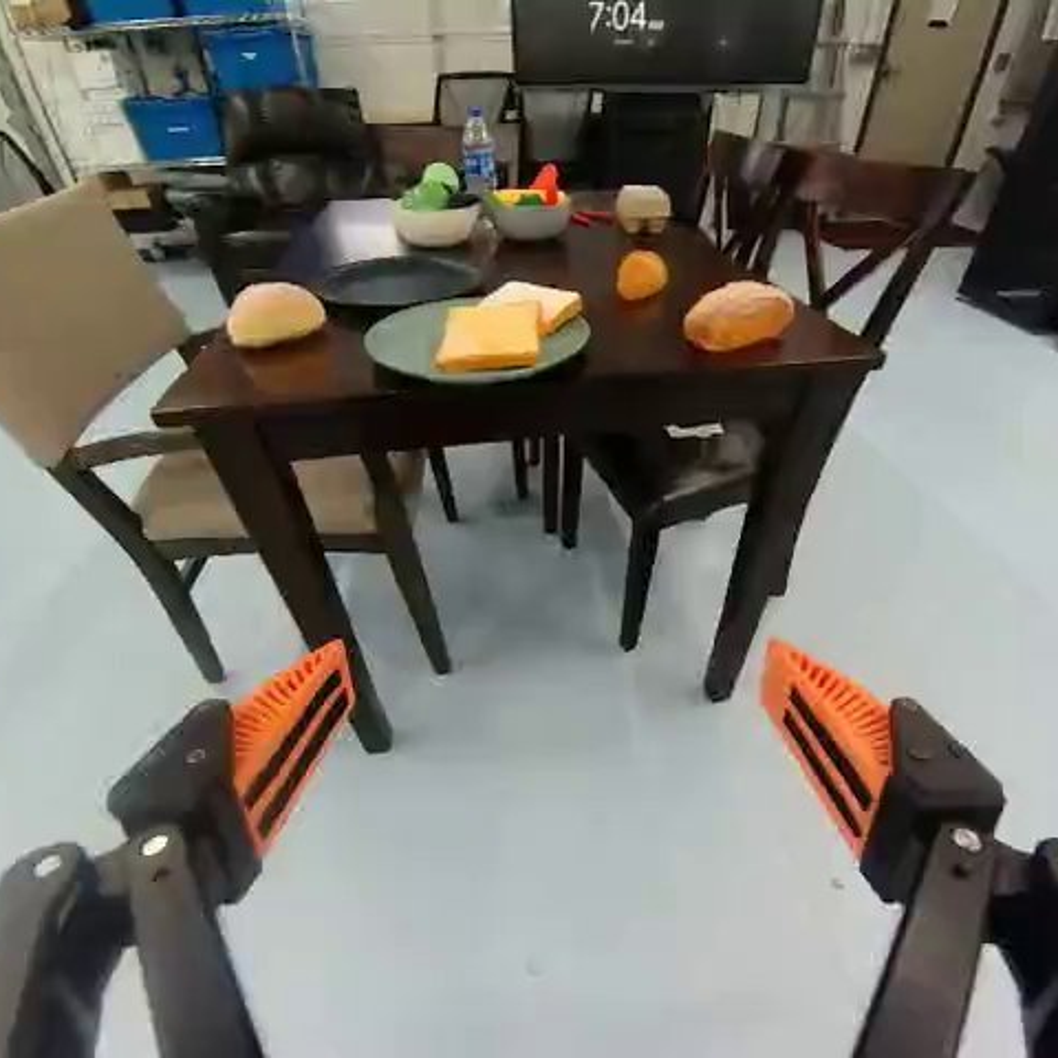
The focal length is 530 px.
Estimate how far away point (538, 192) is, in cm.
102.1
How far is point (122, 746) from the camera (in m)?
1.014
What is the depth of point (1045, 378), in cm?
229.0
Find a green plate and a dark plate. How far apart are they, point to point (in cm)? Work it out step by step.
Green plate: at (406, 340), depth ≈ 61.7 cm
Dark plate: at (386, 281), depth ≈ 81.0 cm
Offset in the image plane ≈ 19.0 cm
Depth offset = 81.0 - 61.7 = 19.3 cm
Total distance = sqrt(offset in the image plane^2 + depth offset^2) = sqrt(19.0^2 + 19.3^2) = 27.1 cm
